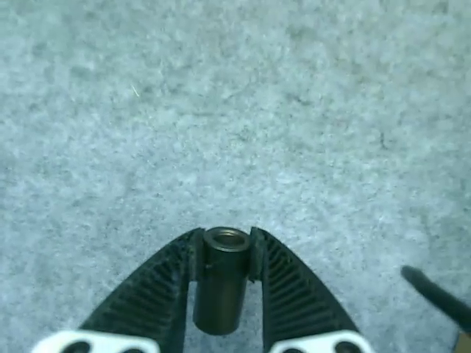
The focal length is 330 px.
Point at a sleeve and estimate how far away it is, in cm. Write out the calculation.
Location: (223, 287)
Opposite edges: (214, 335), (224, 227)
Apparent size = √((224 − 214)² + (335 − 227)²) = 108 px
Real size ≈ 3.7 cm
Depth = focal length × real size / apparent size = 330 × 3.7 / 108 = 11.3 cm
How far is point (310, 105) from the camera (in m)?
0.151
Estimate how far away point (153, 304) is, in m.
0.084
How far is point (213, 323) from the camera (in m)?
0.113
